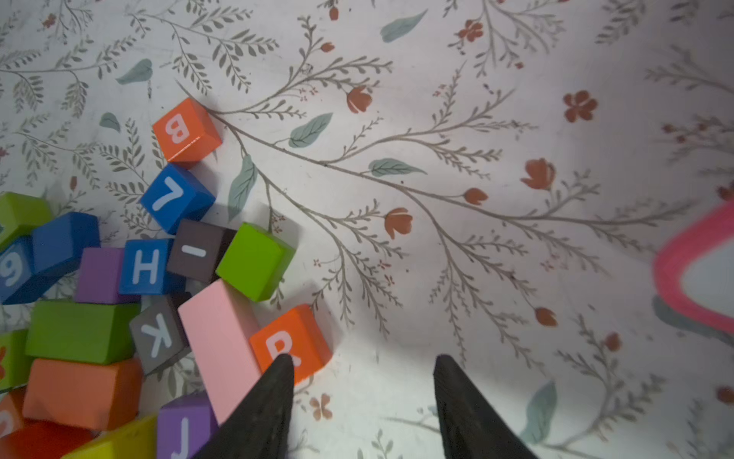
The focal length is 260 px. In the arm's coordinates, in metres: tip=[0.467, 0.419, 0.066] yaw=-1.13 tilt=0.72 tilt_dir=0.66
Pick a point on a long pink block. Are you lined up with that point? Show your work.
Long pink block: at (220, 338)
Going straight down, the gripper lands at: (378, 351)
Offset right in the image ≈ -0.078 m
Offset up in the image ≈ 0.005 m
Image right, in the arm's axes = (cos(yaw), sin(yaw)) = (cos(-1.13), sin(-1.13)) = (0.427, -0.904)
Image up, in the arm's axes = (-sin(yaw), cos(yaw)) = (0.904, 0.427)
Move = offset right × image right + offset up × image up = -0.078 × (0.427, -0.904) + 0.005 × (0.904, 0.427) = (-0.029, 0.073) m
New position = tip + move = (0.467, 0.419) + (-0.029, 0.073) = (0.438, 0.492) m
Length of the move = √((-0.029)² + 0.073²) = 0.079 m
Lined up (within 0.02 m)? 0.079 ≥ 0.02, so no
